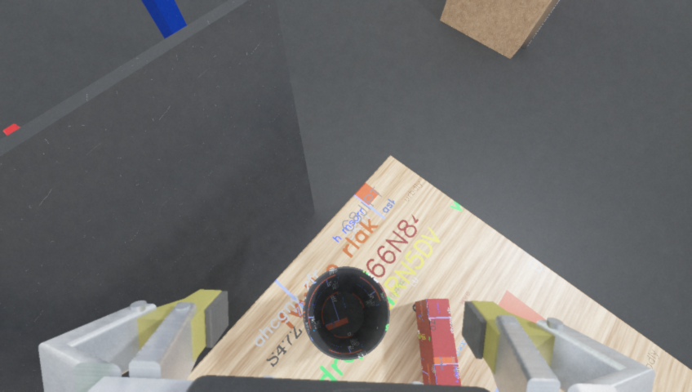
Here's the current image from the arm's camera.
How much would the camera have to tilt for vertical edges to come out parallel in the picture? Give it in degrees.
66°
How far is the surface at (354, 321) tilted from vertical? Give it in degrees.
90°
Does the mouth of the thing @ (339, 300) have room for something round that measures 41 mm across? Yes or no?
yes
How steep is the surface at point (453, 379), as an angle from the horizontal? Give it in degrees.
0°
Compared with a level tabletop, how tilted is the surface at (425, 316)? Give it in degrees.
88°
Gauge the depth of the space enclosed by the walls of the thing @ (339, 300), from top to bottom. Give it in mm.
129 mm
